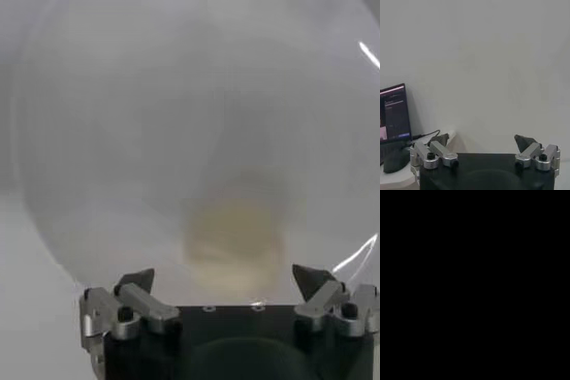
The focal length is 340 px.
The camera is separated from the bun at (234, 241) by 28.8 cm.
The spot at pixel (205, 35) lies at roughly 27.0 cm from the camera.
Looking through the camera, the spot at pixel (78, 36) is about 23.8 cm away.
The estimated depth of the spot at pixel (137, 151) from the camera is 26.8 cm.
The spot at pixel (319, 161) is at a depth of 29.8 cm.
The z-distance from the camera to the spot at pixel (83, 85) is 24.8 cm.
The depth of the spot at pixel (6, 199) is 25.6 cm.
